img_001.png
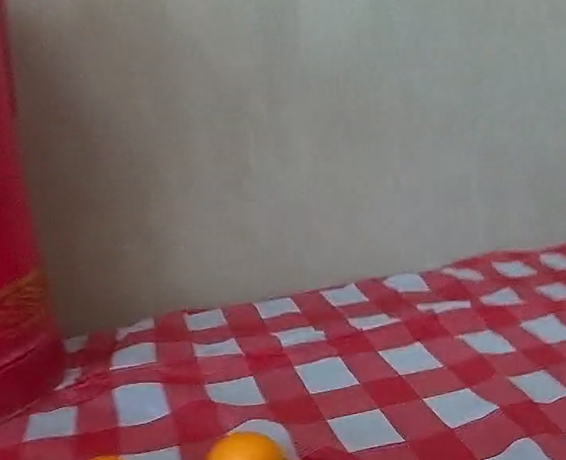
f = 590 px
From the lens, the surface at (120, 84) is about 43.4 centimeters away.
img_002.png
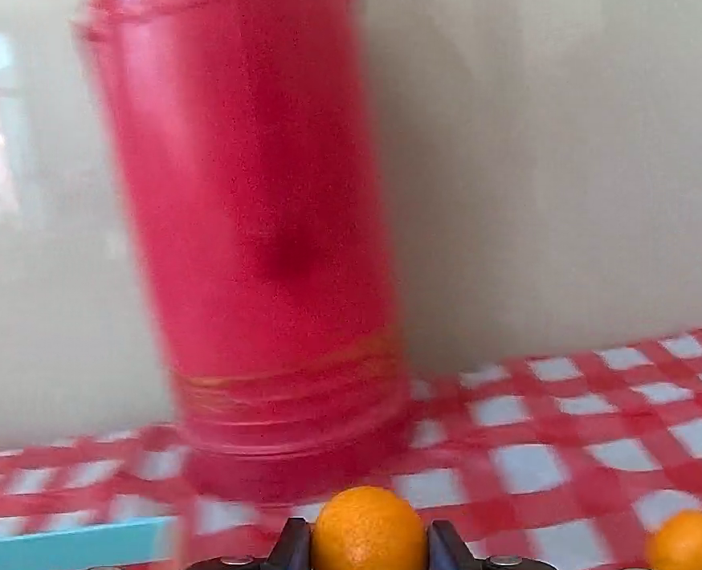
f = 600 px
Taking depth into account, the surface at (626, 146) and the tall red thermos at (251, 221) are 30.2 centimeters apart.
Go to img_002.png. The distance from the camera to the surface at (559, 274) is 43.3 centimeters.
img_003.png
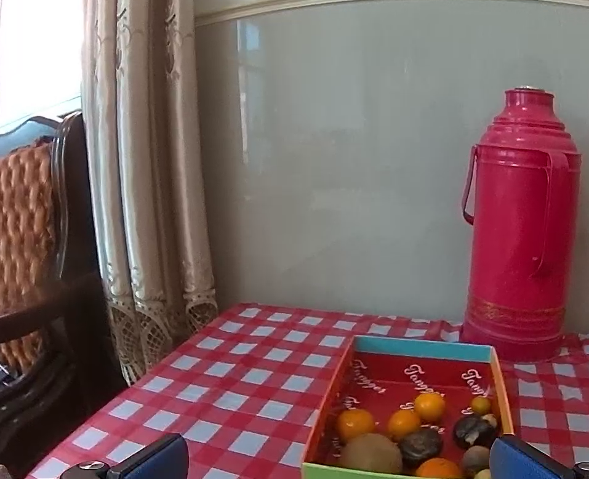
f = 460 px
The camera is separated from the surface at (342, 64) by 70.7 centimeters.
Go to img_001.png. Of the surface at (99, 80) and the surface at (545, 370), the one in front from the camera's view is the surface at (545, 370).
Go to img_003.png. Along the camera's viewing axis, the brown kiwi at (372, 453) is 32.9 centimeters out.
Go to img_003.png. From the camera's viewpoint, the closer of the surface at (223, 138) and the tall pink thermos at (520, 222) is the tall pink thermos at (520, 222).
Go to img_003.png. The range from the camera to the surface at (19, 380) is 70.3 centimeters.
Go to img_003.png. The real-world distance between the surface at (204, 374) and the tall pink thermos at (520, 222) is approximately 43.1 centimeters.
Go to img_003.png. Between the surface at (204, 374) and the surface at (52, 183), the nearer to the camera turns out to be the surface at (204, 374).
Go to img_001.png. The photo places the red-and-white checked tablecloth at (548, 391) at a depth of 29.7 centimeters.
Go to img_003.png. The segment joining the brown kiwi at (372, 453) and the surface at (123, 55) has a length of 68.0 centimeters.
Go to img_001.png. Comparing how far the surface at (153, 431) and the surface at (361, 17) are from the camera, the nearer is the surface at (153, 431).
